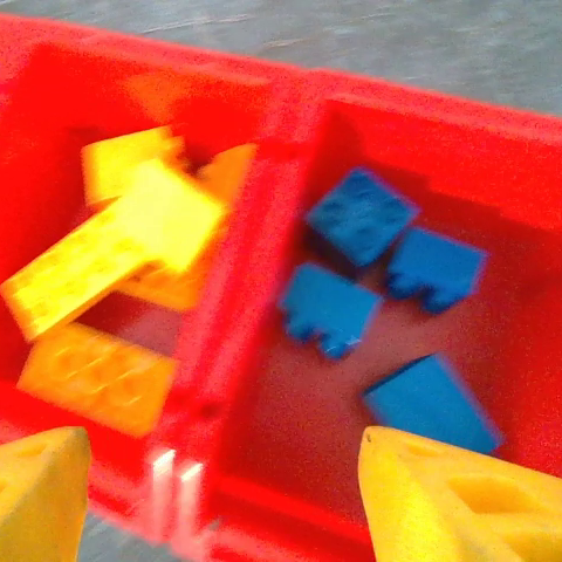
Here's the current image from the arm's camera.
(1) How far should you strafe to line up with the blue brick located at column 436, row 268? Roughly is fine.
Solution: 0.08 meters right or so.
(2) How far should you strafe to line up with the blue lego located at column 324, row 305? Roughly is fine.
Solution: 0.04 meters right or so.
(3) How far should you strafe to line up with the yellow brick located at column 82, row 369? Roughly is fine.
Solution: 0.06 meters left or so.
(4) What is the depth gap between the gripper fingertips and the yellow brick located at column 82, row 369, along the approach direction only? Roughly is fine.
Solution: 0.10 meters along the approach axis.
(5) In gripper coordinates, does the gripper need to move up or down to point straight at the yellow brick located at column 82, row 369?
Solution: You'd move down.
